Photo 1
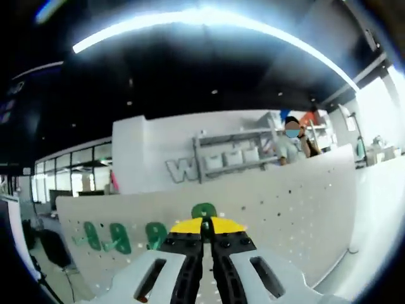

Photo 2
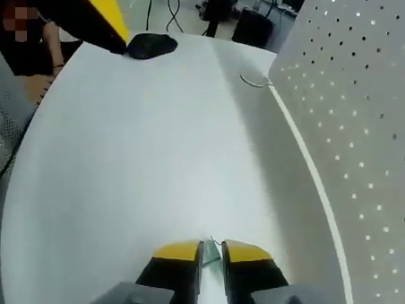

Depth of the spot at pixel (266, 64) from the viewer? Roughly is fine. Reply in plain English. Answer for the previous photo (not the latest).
6 ft.

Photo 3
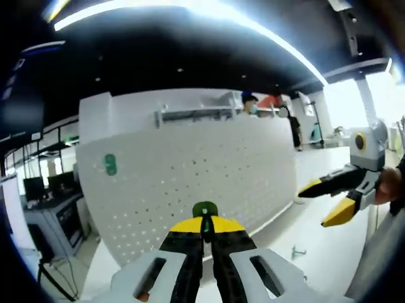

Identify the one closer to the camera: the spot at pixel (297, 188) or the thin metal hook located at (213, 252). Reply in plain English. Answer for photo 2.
The thin metal hook located at (213, 252), it seems.

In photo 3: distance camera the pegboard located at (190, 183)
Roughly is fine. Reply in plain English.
The depth is 1 ft.

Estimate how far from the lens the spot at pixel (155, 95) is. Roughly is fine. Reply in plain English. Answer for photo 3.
About 8 ft.

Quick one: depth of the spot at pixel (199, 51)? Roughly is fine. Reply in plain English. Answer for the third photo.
Close to 6 ft.

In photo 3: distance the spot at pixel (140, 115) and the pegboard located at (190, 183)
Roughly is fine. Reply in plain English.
I'd say 8 ft.

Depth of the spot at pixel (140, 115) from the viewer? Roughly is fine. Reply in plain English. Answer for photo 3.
8 ft.

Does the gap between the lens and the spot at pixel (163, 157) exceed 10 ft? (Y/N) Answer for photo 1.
N

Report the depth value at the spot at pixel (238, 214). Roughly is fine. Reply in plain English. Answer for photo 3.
About 1 ft.

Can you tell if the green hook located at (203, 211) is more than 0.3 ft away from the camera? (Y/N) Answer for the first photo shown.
Y

